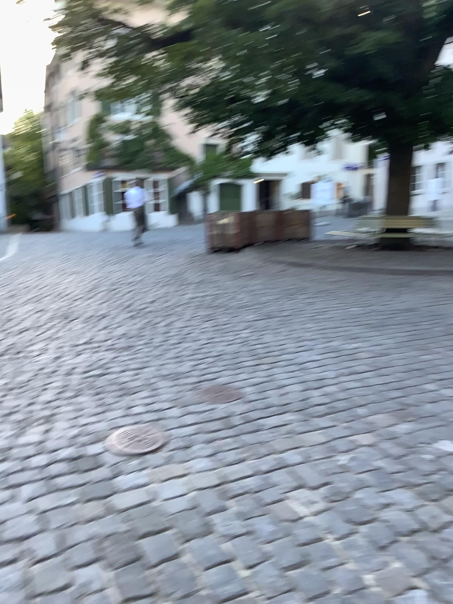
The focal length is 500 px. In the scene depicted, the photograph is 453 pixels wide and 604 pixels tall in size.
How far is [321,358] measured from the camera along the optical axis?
13.2 feet

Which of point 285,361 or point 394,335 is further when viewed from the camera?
point 394,335

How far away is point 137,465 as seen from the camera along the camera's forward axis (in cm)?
246

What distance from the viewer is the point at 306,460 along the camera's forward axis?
97.7 inches

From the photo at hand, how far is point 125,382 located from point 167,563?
1925mm

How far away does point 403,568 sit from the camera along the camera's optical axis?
1753 mm

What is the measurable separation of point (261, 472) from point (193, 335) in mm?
2507

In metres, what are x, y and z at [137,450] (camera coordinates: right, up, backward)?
(-0.46, -0.80, -2.59)

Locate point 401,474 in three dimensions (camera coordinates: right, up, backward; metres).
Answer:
(0.82, -0.83, -2.34)

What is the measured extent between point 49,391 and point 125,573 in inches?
75.8

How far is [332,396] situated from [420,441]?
715 millimetres

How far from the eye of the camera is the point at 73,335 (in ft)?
15.9

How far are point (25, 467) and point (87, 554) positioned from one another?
79cm

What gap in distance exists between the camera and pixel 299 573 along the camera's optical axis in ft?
5.72

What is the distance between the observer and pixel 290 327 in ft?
16.2

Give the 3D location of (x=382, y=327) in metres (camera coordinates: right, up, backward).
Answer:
(1.53, -0.32, -4.90)

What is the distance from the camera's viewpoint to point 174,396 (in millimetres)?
3338

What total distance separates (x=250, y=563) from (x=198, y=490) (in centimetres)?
51

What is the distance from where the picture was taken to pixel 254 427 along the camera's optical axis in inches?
113
